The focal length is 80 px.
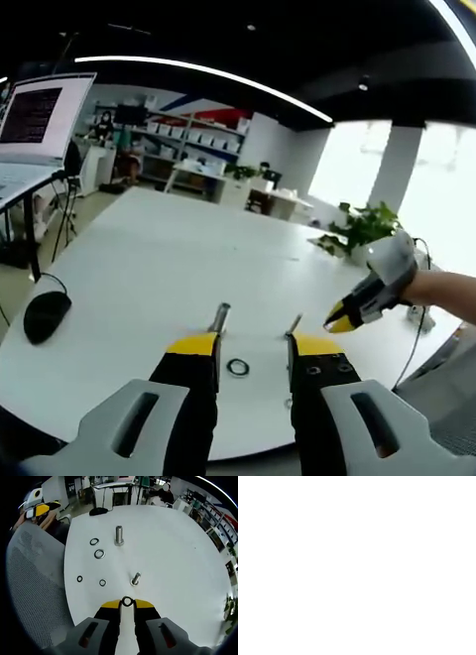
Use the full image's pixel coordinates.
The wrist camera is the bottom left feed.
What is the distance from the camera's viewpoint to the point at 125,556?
0.241 m

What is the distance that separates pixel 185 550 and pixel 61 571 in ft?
1.700

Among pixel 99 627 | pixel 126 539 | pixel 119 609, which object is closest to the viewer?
pixel 99 627

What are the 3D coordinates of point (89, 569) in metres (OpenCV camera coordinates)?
(-0.103, 0.012, 0.217)

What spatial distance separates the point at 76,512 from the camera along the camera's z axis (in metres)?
2.032

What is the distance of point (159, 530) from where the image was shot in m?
0.320

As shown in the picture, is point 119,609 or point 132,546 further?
point 132,546

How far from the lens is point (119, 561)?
23.2 cm

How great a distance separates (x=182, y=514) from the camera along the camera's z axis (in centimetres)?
54.0

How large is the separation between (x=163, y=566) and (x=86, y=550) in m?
0.263

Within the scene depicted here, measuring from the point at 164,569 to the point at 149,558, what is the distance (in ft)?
0.200

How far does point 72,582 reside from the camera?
0.638ft

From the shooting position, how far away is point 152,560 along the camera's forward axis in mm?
239

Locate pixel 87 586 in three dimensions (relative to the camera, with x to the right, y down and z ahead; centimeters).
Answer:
(-9.9, 5.9, 19.2)

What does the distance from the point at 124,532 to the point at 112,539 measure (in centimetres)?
6.1

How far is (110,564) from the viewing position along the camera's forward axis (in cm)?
22.6

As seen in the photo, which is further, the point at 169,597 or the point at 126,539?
the point at 126,539
